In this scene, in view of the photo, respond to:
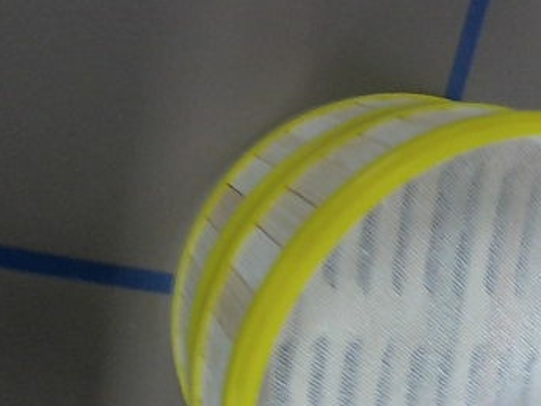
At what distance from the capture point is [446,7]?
1.161ft

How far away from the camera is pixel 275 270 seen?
0.773ft

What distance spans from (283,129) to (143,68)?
0.219ft

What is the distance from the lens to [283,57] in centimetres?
33.9

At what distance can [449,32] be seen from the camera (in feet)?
1.169

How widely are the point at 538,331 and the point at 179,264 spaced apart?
0.163 meters

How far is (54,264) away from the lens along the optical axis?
328 millimetres

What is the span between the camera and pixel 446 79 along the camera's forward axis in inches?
14.19

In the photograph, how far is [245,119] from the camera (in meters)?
0.339

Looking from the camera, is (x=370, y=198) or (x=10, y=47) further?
(x=10, y=47)

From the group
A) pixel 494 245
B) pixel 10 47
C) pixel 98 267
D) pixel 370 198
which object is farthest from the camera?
pixel 98 267

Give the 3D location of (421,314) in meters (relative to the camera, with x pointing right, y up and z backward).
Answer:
(0.059, -0.044, -0.281)

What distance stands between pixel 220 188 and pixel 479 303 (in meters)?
0.126

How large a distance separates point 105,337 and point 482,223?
7.02 inches

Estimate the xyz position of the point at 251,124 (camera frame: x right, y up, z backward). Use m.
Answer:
(-0.008, 0.036, -0.340)

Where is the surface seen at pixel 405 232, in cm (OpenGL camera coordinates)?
(5.1, -1.1, -27.2)

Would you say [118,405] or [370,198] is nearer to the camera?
[370,198]

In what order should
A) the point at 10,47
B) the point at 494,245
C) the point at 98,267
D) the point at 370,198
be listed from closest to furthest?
the point at 370,198
the point at 494,245
the point at 10,47
the point at 98,267

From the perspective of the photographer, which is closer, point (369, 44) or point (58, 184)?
point (58, 184)

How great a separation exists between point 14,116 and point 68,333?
0.098 meters

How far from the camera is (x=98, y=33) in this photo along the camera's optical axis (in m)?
0.317

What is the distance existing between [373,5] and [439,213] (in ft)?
0.392

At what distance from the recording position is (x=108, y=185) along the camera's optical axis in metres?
0.329
